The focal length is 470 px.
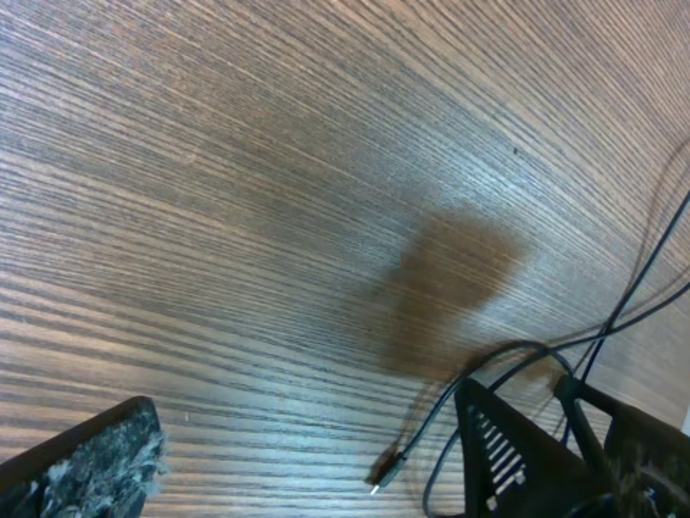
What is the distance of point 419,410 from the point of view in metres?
0.25

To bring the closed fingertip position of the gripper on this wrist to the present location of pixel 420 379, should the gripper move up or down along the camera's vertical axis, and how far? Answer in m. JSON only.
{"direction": "down", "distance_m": 0.029}

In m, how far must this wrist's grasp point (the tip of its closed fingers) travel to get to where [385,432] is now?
0.17

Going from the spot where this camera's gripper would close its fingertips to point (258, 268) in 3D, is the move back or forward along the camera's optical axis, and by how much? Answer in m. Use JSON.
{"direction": "forward", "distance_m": 0.085}

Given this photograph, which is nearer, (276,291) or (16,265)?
(16,265)

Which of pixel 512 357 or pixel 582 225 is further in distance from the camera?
pixel 512 357

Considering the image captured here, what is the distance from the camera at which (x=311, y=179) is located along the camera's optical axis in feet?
0.57

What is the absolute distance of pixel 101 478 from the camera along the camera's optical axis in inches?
3.19

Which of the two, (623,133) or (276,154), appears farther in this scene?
(623,133)

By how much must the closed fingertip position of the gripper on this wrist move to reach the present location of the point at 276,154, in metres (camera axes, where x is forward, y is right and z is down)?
(0.070, -0.031, -0.070)

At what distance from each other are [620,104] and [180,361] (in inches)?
9.16

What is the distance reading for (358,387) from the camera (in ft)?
0.74

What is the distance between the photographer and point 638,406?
363 mm

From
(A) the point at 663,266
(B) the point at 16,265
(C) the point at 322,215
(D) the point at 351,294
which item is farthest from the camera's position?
(A) the point at 663,266

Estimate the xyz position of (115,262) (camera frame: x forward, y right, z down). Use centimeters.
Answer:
(15.9, -7.4, 0.1)

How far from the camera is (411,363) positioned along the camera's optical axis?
23.4 cm

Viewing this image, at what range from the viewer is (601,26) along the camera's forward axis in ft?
0.64

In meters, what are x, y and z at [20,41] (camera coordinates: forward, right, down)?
(0.128, -0.083, -0.056)

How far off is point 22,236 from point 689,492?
173 mm

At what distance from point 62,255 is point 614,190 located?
0.26 m

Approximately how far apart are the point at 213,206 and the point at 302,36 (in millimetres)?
63

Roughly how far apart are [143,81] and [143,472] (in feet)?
0.35

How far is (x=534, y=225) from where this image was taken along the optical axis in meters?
0.23

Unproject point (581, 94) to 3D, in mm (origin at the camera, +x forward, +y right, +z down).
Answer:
(207, 110, -77)

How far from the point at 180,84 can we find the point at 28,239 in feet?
0.21

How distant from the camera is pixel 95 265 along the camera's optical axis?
158 mm

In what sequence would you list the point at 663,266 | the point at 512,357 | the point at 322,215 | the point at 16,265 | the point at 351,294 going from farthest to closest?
the point at 663,266 > the point at 512,357 > the point at 351,294 > the point at 322,215 > the point at 16,265
